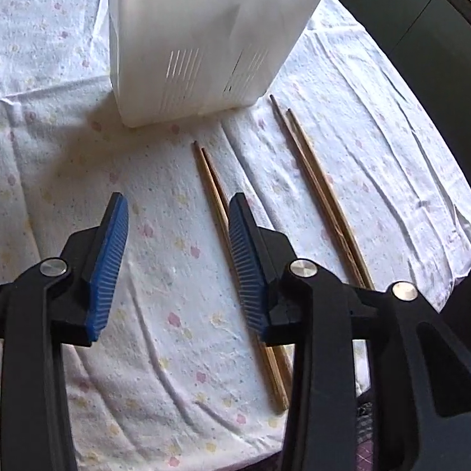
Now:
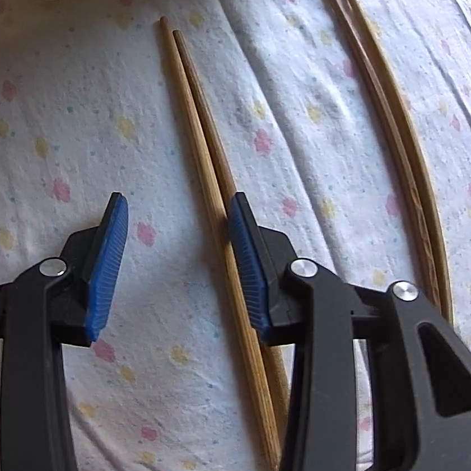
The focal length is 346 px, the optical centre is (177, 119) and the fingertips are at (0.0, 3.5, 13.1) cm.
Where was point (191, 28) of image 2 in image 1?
[210, 146]
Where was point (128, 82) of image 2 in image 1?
[180, 175]
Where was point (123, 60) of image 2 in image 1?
[177, 163]
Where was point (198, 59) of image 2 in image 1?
[215, 163]
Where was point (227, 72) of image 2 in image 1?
[230, 170]
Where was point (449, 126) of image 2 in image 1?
[360, 190]
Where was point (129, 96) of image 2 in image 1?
[181, 182]
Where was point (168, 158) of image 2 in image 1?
[203, 213]
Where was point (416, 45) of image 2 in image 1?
[337, 145]
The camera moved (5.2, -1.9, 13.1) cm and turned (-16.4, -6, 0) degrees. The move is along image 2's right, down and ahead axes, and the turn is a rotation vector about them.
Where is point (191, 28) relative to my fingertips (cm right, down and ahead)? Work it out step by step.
In image 1: (210, 146)
Lens distortion: small
Corrected for the turn = (210, 146) rotated by (16.4, 6, 0) degrees = (248, 45)
Parallax in x = 248 - 191 = 57 px
Pixels from centre = 248 - 177 = 71 px
Depth = (focal length * move right - pixels from centre * move ahead) / parallax = (346 * 5.2 - 71 * 13.1) / 57 = (1799.2 - 930.1) / 57 = 869.1 / 57 = 15.2 cm
Right of the camera = (x - centre x) * depth / focal length = (191 - 177) * 15.2 / 346 = 0.6 cm
Down from the camera = (y - centre y) * depth / focal length = (28 - 119) * 15.2 / 346 = -4.0 cm
Offset = (right, down, depth) - fingertips = (0.6, -4.0, 15.2) - (0.0, 3.5, 13.1) = (0.6, -7.5, 2.1) cm
Between the fingers? no
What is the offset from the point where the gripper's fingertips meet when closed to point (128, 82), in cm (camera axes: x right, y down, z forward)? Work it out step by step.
In image 1: (180, 175)
Lens distortion: small
Corrected for the turn = (180, 175) rotated by (16.4, 6, 0) degrees = (217, 75)
Parallax in x = 217 - 128 = 89 px
Pixels from centre = 217 - 177 = 40 px
Depth = (focal length * move right - pixels from centre * move ahead) / parallax = (346 * 5.2 - 40 * 13.1) / 89 = (1799.2 - 524) / 89 = 1275.2 / 89 = 14.3 cm
Right of the camera = (x - centre x) * depth / focal length = (128 - 177) * 14.3 / 346 = -2.0 cm
Down from the camera = (y - centre y) * depth / focal length = (82 - 119) * 14.3 / 346 = -1.5 cm
Offset = (right, down, depth) - fingertips = (-2.0, -1.5, 14.3) - (0.0, 3.5, 13.1) = (-2.0, -5.0, 1.2) cm
Between the fingers? no
